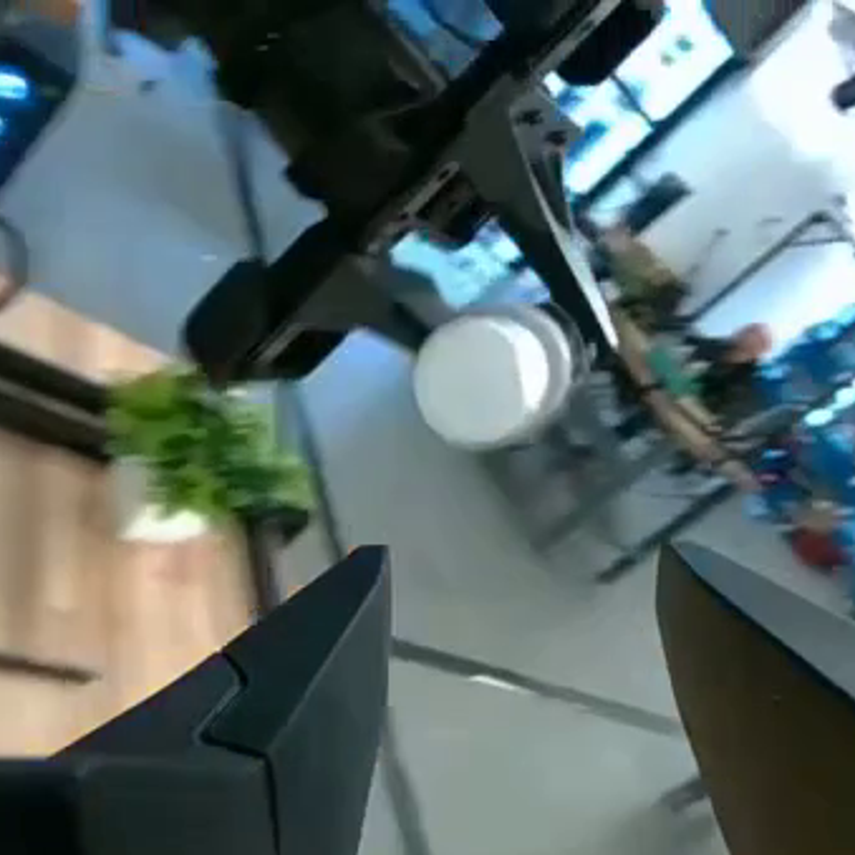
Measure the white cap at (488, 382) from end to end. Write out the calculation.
Physical span ≈ 3.3 cm
Edges: (414, 382), (553, 382)
Apparent span = 553 - 414 = 139 px
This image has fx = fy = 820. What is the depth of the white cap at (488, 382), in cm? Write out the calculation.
Depth = focal length × physical span / apparent span = 820 × 3.3 / 139 = 19.5 cm
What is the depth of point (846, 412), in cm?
412.6
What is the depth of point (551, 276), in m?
0.238
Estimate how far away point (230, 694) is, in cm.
6.7
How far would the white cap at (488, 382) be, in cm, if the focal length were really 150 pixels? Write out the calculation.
Depth = focal length × physical span / apparent span = 150 × 3.3 / 139 = 3.6 cm
